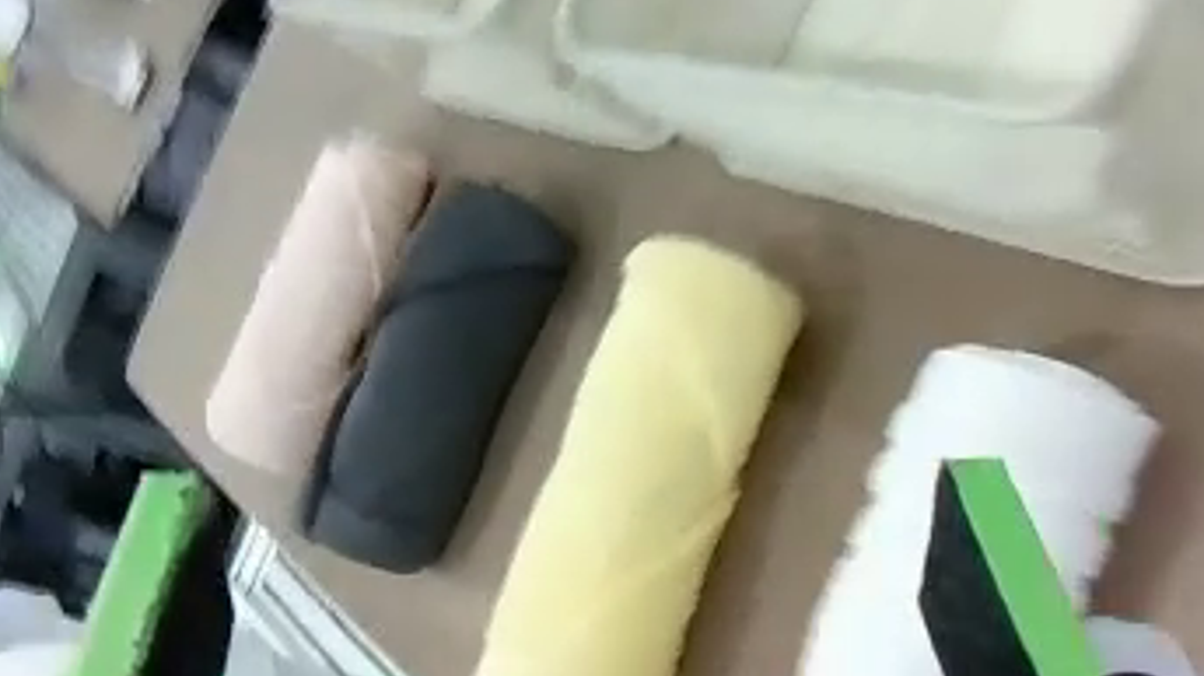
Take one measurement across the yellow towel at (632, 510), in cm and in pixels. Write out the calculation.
Real size ~ 7.2 cm
Endpoints: (549, 482), (714, 539)
Size in pixels = sqrt((714 - 549)**2 + (539 - 482)**2) = 175 px
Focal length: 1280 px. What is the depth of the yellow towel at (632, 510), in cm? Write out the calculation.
Depth = focal length * real size / size in pixels = 1280 * 7.2 / 175 = 52.7 cm
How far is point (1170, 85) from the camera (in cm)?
36.1
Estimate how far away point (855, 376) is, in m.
0.516
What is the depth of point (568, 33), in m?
0.547
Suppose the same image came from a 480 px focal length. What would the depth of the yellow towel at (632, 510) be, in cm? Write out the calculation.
Depth = focal length * real size / size in pixels = 480 * 7.2 / 175 = 19.7 cm
